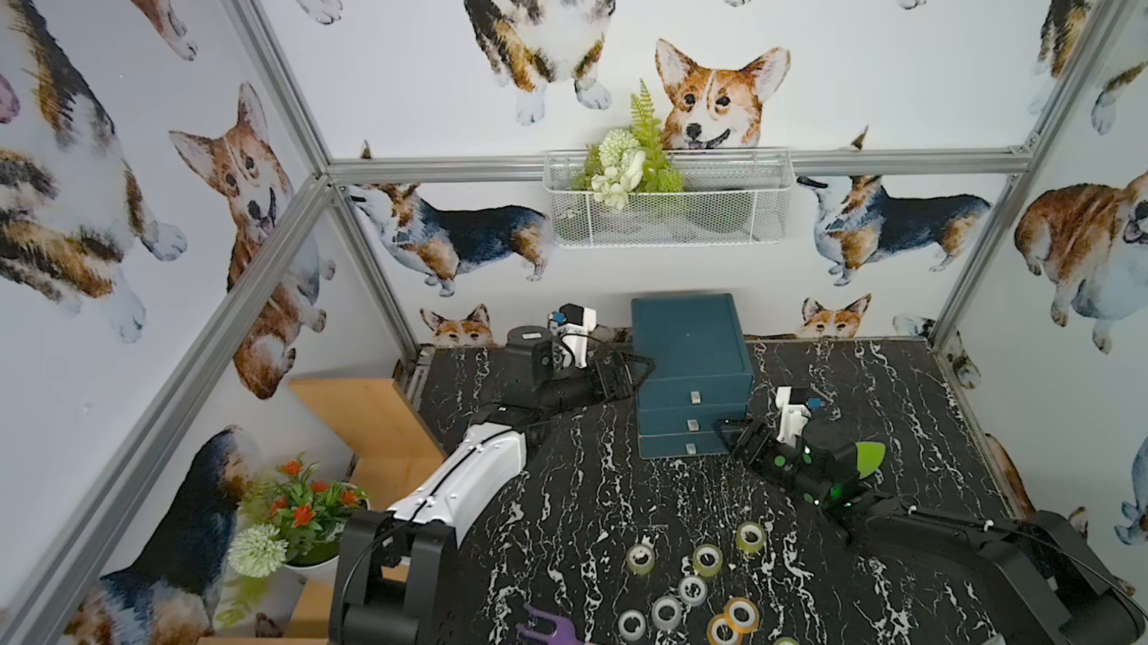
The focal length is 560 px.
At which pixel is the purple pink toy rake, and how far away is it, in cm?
(559, 644), 83.8 cm
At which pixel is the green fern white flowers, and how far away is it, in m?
(623, 163), 0.808 m
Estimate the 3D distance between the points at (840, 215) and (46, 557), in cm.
115.2
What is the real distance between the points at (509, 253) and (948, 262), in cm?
88.2
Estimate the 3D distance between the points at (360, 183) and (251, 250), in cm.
26.3
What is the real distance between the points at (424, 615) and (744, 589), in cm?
56.2
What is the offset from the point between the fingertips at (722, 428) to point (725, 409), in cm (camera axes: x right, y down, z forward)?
1.5, -2.7, 7.9
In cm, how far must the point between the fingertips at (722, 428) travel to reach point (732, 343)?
15.5
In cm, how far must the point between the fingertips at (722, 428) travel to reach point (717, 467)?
18.3
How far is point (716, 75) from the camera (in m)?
0.862
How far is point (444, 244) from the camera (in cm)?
107.4
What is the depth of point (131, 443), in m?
0.574
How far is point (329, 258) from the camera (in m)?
0.969
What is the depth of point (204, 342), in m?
0.673
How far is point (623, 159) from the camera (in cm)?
80.5
